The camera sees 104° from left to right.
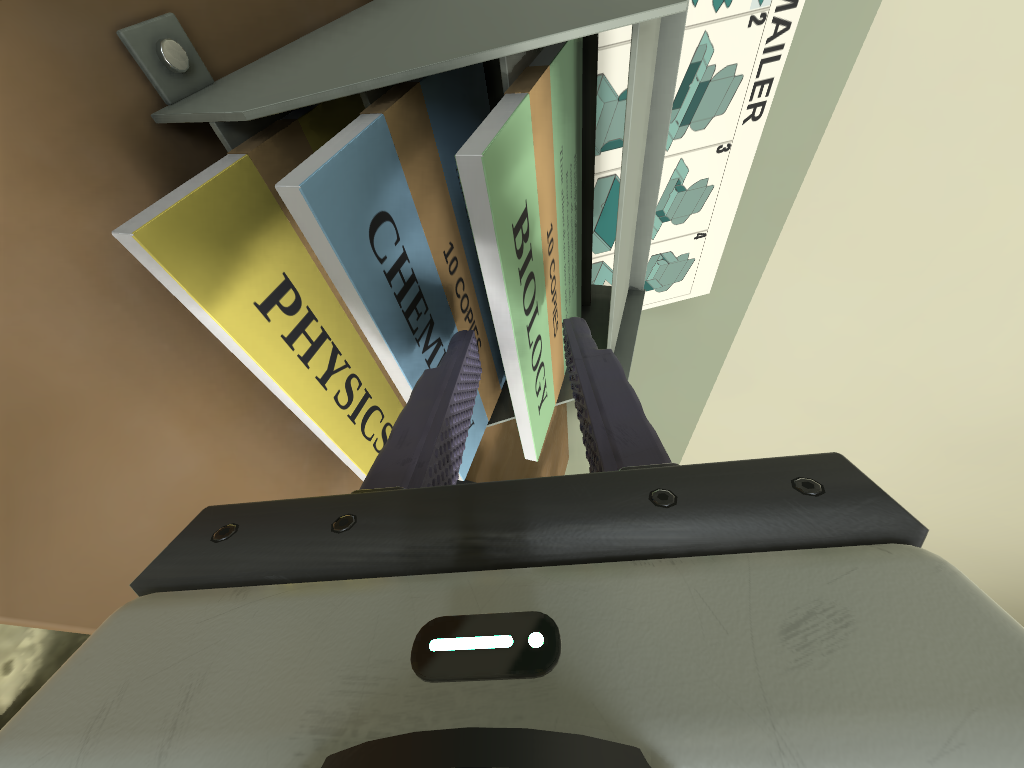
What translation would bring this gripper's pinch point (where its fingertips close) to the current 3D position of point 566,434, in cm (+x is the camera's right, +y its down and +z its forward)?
(17.7, 18.8, 113.0)

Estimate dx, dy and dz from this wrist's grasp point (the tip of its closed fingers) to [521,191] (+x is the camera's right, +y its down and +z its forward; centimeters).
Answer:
(-0.1, -5.8, -4.5)

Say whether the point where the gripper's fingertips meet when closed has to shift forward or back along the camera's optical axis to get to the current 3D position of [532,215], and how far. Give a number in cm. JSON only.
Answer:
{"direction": "back", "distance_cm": 2.6}

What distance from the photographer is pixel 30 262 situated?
127mm

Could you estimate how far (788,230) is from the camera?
650mm

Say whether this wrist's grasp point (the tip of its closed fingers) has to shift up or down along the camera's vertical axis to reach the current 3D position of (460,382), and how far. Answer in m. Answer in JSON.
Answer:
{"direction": "down", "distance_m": 0.019}

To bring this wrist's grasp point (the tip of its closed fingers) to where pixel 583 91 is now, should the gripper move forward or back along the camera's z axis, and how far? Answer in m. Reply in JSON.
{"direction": "forward", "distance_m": 0.040}

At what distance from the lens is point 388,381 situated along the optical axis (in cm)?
25.2

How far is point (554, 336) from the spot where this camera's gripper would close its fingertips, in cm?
6.8

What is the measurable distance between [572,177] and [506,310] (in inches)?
4.74

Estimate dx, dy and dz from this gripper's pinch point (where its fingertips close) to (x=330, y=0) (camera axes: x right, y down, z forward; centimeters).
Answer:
(-10.1, -18.4, 0.5)

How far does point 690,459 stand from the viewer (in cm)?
127.9

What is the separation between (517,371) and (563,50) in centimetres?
15.0

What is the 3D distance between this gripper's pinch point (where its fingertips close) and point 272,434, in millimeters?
148

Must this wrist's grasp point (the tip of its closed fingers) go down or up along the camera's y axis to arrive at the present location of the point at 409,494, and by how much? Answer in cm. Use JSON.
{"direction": "down", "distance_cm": 4.2}

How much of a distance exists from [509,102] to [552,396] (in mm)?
192

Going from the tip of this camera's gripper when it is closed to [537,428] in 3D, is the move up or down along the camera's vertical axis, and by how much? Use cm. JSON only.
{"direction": "down", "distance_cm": 5.0}

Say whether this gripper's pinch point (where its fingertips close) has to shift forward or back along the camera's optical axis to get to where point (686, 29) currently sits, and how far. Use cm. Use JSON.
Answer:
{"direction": "forward", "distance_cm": 12.0}

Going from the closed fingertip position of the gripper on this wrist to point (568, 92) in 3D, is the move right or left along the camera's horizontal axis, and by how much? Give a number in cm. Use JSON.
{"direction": "right", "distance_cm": 2.4}

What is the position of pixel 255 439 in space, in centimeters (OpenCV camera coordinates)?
(-13.7, 3.0, 21.5)
